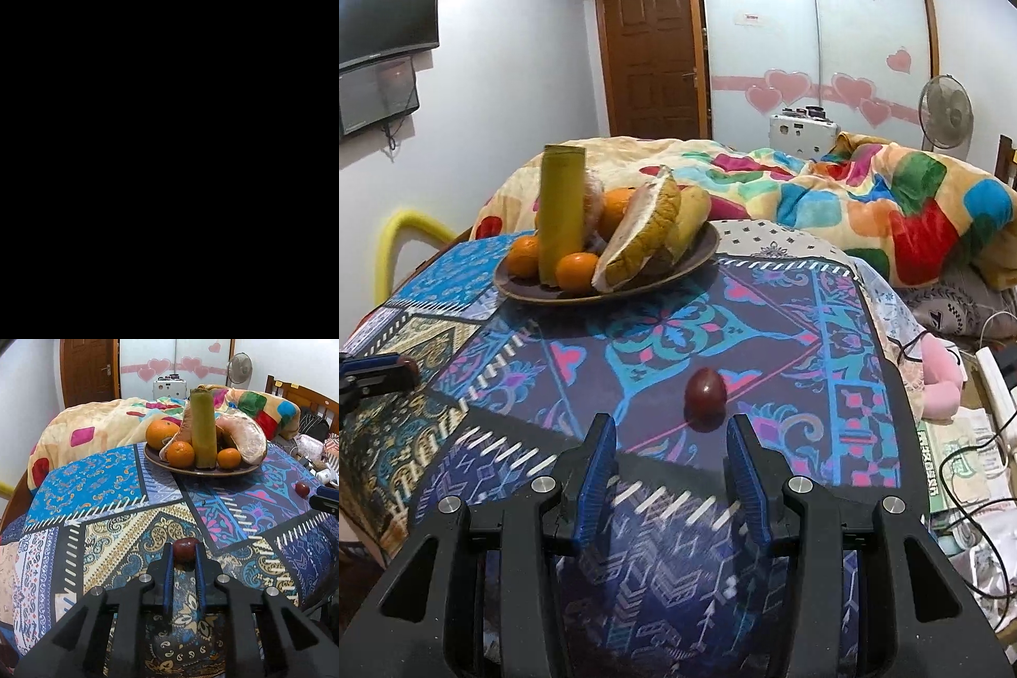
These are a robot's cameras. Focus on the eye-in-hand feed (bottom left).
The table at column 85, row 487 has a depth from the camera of 8.5 in.
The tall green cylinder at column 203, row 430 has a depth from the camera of 7.3 in.
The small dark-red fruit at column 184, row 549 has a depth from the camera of 4.7 in.
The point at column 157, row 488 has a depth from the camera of 8.0 in.
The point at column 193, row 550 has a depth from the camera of 4.6 in.
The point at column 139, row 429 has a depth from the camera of 17.6 in.
